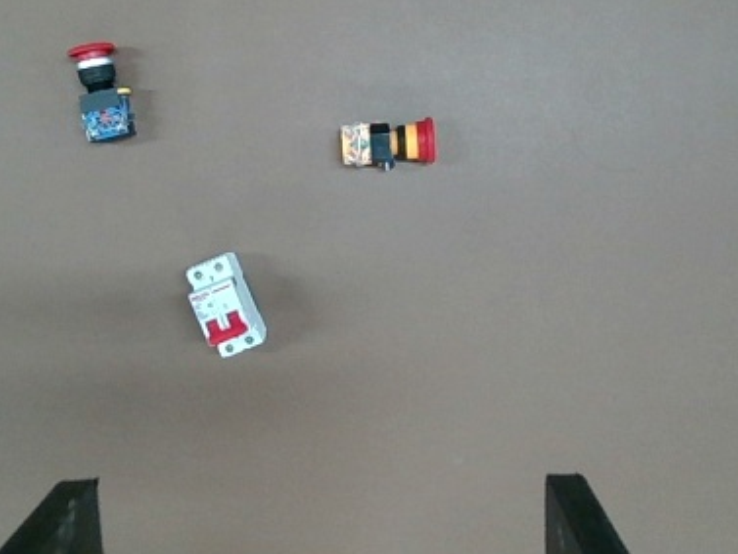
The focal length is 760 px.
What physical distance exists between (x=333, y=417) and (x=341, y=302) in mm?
102

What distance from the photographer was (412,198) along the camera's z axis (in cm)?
64.7

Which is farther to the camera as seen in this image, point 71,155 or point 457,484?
point 457,484

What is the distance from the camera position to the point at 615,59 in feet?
2.08

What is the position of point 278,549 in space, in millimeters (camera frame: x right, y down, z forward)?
(-80, 239, 691)

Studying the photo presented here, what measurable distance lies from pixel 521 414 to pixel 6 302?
45.6 centimetres

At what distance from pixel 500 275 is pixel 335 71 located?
0.22 m

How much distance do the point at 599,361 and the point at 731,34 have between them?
0.30 meters

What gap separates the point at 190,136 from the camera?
0.63 meters

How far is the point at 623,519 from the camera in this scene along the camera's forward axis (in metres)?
0.69

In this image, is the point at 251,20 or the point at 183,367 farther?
the point at 183,367

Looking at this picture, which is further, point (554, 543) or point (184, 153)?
point (184, 153)

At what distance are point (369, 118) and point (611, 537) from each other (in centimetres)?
54.0

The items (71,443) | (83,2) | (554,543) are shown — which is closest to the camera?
(554,543)

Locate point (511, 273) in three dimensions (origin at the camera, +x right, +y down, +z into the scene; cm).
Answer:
(12.4, -0.4, 65.9)

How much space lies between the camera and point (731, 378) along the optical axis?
26.67 inches

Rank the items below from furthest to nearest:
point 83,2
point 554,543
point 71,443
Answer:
point 71,443
point 83,2
point 554,543

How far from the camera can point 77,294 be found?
65.2cm

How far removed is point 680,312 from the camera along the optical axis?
0.67 metres

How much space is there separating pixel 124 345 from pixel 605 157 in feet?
1.46

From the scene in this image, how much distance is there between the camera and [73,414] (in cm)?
66.8

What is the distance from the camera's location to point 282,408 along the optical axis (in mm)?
672

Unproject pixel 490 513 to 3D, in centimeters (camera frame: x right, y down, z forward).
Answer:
(10.8, 20.9, 69.0)
